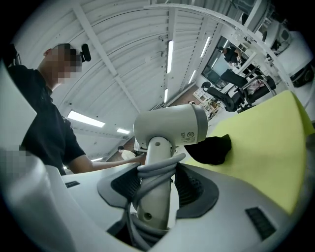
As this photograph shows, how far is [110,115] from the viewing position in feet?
8.570

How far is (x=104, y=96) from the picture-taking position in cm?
183.6

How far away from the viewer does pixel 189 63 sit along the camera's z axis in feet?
10.837

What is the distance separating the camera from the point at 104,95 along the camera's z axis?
178.2 centimetres

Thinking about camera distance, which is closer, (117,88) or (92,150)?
(117,88)

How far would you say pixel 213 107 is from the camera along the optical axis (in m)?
2.902

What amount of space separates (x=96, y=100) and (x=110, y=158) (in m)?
4.371

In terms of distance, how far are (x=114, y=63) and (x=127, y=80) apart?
69.7cm

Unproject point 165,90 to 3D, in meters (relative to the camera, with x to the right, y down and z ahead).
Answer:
(0.358, -1.825, 3.476)

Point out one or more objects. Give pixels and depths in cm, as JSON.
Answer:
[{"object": "dryer", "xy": [170, 124], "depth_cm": 10.8}]

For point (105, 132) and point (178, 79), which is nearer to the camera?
point (105, 132)

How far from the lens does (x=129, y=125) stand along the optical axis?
438.9 cm

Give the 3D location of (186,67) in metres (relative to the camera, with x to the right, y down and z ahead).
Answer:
(1.645, -3.477, 3.495)

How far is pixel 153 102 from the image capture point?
4.405 metres

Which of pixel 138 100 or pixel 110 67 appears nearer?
pixel 110 67

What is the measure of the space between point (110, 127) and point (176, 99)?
15.165 ft

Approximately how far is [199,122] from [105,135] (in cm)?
401.8

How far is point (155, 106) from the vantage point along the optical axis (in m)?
4.927
